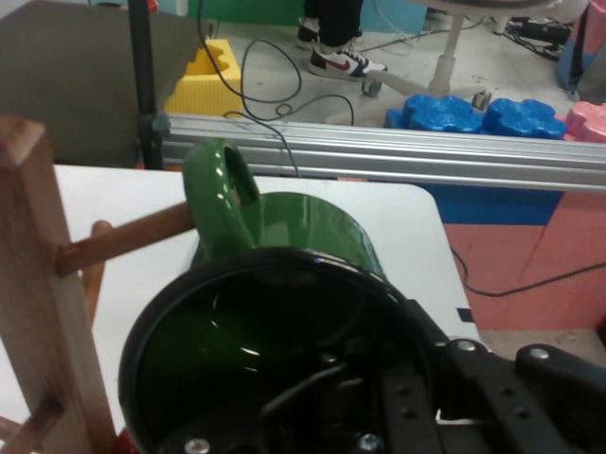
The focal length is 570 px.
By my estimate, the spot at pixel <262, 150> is 85 cm from the camera.
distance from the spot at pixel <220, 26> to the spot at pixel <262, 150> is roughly 217 cm
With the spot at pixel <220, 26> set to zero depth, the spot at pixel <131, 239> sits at -264 cm.
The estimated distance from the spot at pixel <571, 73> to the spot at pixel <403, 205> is 231 cm.
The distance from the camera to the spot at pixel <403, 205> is 67 cm.
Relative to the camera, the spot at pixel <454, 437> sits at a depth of 10 cm.
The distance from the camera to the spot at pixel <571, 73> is 260 cm.
